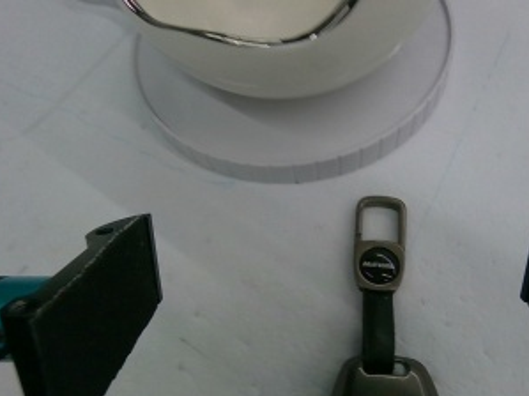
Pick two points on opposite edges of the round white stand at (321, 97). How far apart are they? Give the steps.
Actual span ≈ 14.2 cm
Opposite edges: (157, 119), (443, 82)
Apparent span = sqrt((443 - 157)^2 + (119 - 82)^2) = 288 px
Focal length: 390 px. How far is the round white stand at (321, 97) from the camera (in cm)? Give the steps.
Distance = focal length * actual span / apparent span = 390 * 14.2 / 288 = 19.2 cm
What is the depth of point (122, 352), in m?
0.078
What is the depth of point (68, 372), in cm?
6.2
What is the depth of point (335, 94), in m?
0.187
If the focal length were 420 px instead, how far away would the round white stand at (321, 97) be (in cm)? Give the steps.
Distance = focal length * actual span / apparent span = 420 * 14.2 / 288 = 20.7 cm
